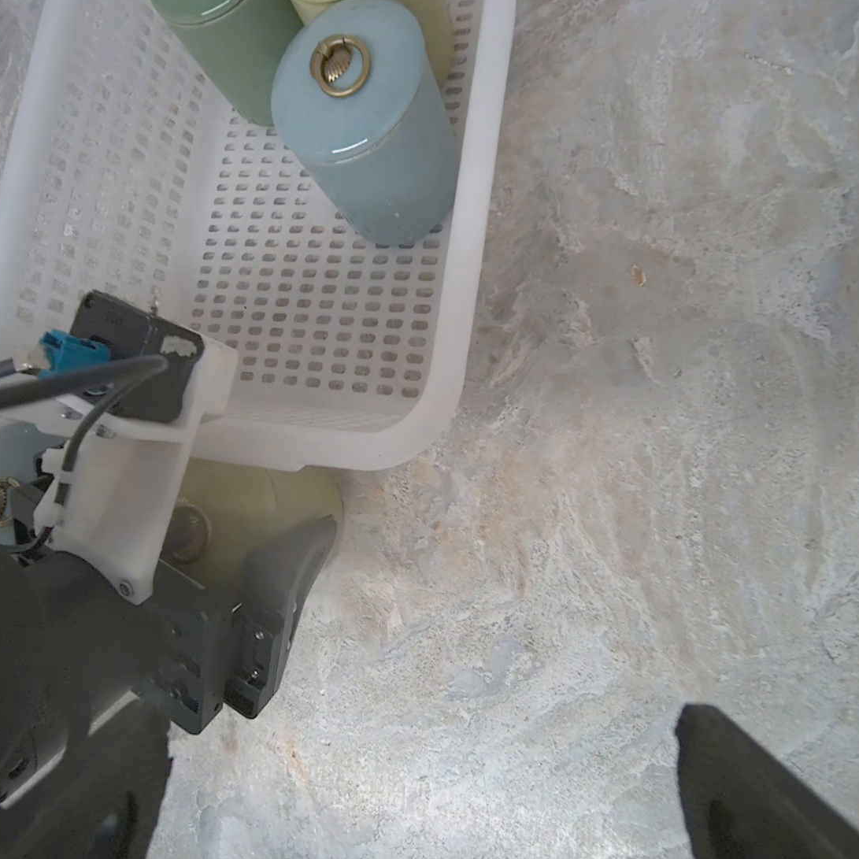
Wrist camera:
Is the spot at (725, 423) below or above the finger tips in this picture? Above.
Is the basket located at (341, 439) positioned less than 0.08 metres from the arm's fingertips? No.
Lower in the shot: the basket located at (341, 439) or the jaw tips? The jaw tips.
